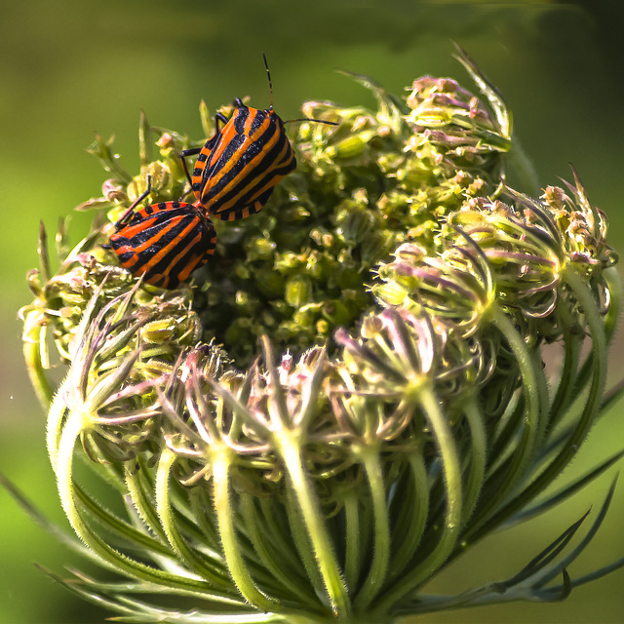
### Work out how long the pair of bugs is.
0.7 inches

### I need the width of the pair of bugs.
0.3 inches

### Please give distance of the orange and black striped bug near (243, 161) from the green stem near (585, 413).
1.4 inches

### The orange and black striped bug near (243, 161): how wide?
0.3 inches

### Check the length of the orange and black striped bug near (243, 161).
0.5 inches

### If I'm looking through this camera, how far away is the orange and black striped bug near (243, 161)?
3.8 inches

